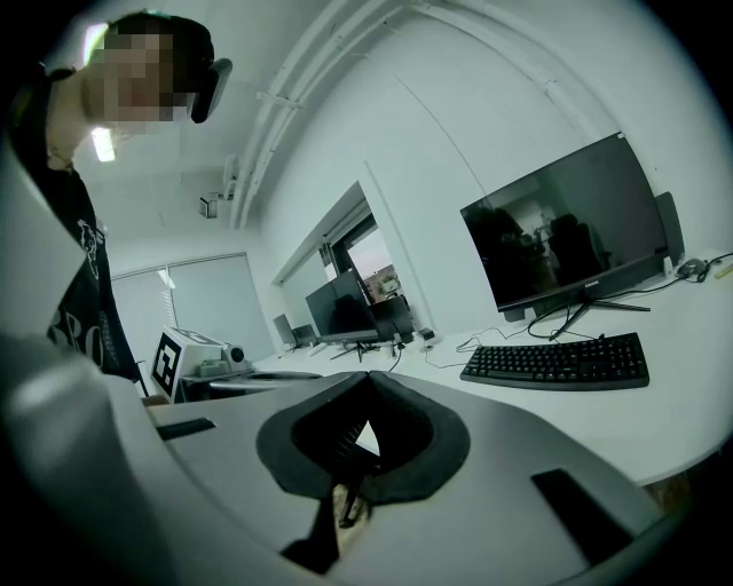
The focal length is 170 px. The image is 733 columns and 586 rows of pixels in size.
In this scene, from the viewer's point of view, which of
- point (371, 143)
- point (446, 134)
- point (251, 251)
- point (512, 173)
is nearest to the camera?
point (512, 173)

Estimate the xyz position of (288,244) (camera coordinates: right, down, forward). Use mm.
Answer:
(-927, -505, 1897)

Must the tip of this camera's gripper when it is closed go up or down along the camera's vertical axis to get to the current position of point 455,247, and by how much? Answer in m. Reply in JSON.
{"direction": "up", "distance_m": 0.241}

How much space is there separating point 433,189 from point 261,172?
6.556 feet

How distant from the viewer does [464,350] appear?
0.569 meters

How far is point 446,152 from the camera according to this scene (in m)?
0.672

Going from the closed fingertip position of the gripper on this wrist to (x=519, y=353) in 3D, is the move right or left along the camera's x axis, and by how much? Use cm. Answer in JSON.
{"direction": "right", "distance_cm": 40.4}

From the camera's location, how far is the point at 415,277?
3.029ft

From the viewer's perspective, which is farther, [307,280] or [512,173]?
[307,280]

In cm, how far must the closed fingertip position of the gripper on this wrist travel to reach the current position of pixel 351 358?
96.2

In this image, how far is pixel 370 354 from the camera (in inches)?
37.22

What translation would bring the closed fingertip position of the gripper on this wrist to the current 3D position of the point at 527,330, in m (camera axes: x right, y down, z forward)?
(0.563, 0.096, 0.362)

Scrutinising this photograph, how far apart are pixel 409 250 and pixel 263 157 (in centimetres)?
189.9

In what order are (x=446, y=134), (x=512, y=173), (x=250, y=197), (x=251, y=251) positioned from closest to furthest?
(x=512, y=173) < (x=446, y=134) < (x=250, y=197) < (x=251, y=251)

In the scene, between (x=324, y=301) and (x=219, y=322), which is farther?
(x=219, y=322)

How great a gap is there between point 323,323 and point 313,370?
326 mm

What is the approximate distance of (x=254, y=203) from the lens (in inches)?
102.07

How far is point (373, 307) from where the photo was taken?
1024mm

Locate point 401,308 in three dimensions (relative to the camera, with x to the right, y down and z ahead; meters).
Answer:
(0.180, 0.111, 0.905)

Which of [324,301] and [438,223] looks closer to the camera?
[438,223]

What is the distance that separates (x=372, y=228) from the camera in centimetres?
139.1

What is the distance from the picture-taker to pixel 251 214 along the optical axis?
263.6cm

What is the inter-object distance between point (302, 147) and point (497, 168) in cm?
173.8

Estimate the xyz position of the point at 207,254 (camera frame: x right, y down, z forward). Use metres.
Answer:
(-2.438, -0.503, 2.081)

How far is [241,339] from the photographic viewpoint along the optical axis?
2.109 metres

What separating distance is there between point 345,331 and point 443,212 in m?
0.840

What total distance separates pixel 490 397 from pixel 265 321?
278.7 cm
